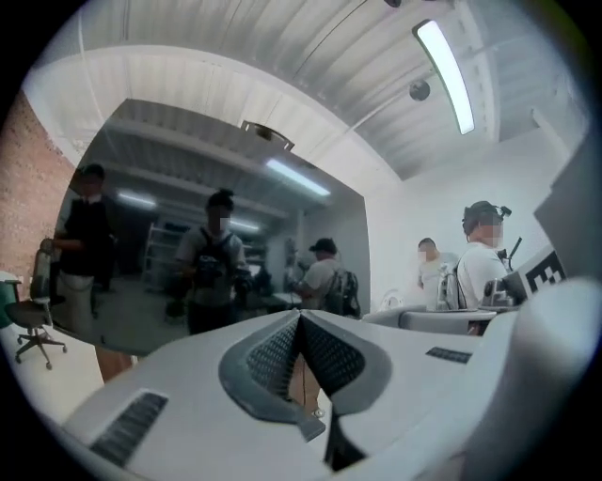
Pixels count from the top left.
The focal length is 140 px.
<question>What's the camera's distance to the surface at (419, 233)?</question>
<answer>1.86 m</answer>
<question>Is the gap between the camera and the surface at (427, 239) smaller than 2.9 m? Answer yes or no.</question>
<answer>yes</answer>
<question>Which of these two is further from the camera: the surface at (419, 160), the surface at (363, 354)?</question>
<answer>the surface at (419, 160)</answer>
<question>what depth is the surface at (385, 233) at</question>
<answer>2.39 m</answer>
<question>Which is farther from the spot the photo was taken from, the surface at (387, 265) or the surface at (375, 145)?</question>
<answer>the surface at (387, 265)</answer>
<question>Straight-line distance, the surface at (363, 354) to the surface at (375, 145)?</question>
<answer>2.52 m</answer>
